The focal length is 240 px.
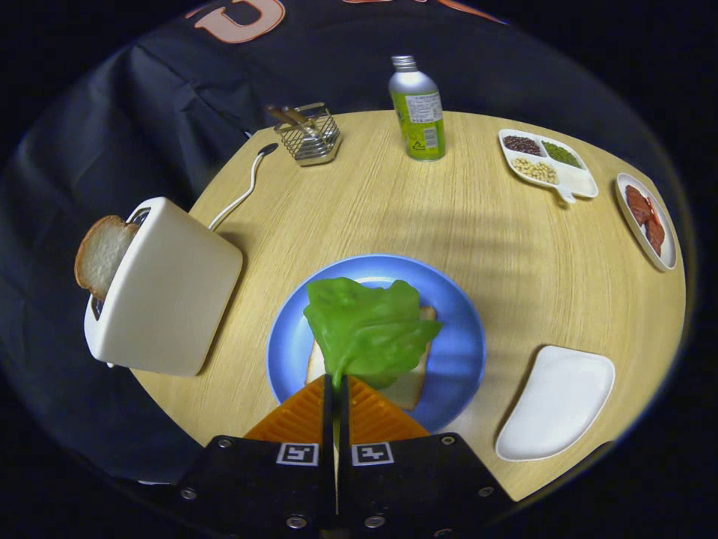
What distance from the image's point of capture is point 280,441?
0.222 ft

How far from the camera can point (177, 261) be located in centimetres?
21.3

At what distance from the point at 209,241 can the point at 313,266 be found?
134 millimetres

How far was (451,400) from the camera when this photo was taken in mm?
174

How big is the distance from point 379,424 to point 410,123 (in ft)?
1.14

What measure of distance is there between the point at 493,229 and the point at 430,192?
10.2cm

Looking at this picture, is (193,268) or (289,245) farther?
(289,245)

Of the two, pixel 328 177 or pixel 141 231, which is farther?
pixel 328 177

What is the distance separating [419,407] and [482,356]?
7.6cm

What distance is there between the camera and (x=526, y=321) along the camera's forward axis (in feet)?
0.66

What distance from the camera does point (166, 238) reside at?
0.20 m

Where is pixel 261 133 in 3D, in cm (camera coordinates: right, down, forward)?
(-27.4, -46.5, 57.8)

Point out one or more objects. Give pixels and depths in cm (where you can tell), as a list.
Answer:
- smooth cream toaster (170, 288): 20.8 cm
- lettuce leaf (369, 329)
- white tray (554, 404)
- wooden table (413, 209): 29.9 cm
- round blue plate (461, 352): 19.3 cm
- square bread slice (407, 388): 18.6 cm

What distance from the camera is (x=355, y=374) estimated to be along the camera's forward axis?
0.451 ft

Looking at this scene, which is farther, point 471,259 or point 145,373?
point 145,373

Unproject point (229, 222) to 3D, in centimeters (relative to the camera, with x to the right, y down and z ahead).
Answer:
(-23.5, -10.1, 39.8)

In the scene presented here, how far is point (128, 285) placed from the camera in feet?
0.52

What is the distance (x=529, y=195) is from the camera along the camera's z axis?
255 millimetres
